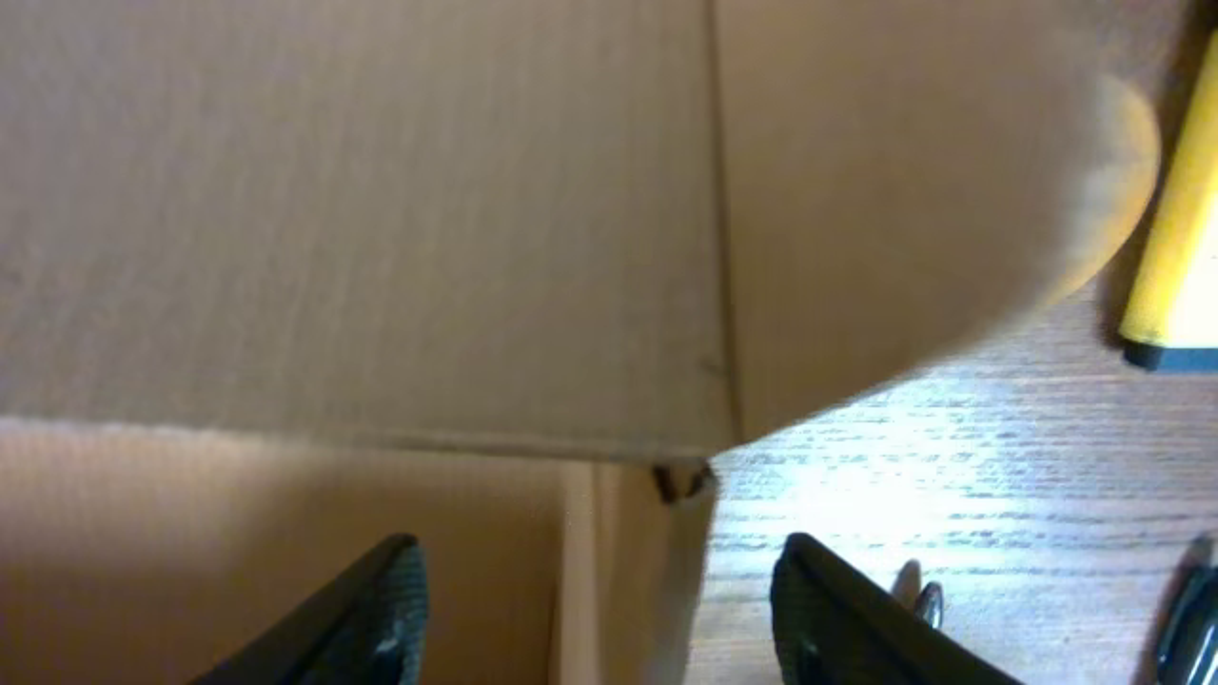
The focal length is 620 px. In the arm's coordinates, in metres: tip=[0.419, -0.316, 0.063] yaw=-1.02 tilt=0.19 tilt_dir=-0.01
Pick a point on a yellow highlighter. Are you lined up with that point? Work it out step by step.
Yellow highlighter: at (1169, 326)
Where the gripper would land: (581, 394)
Offset right in the picture ≈ 0.151 m
Offset up in the picture ≈ 0.020 m
Picture right, in the arm's axes = (cos(yaw), sin(yaw)) = (cos(-1.02), sin(-1.02)) = (0.523, -0.852)
Picture up, in the arm's axes = (-sin(yaw), cos(yaw)) = (0.852, 0.523)
Move = offset right · picture right + offset up · picture up = 0.151 · (0.523, -0.852) + 0.020 · (0.852, 0.523) = (0.096, -0.118) m
Goal = tip + move = (0.419, -0.316) + (0.096, -0.118) = (0.515, -0.434) m
Distance to move = √(0.096² + (-0.118)²) = 0.152 m
Lined up (within 0.02 m)? 0.152 ≥ 0.02, so no
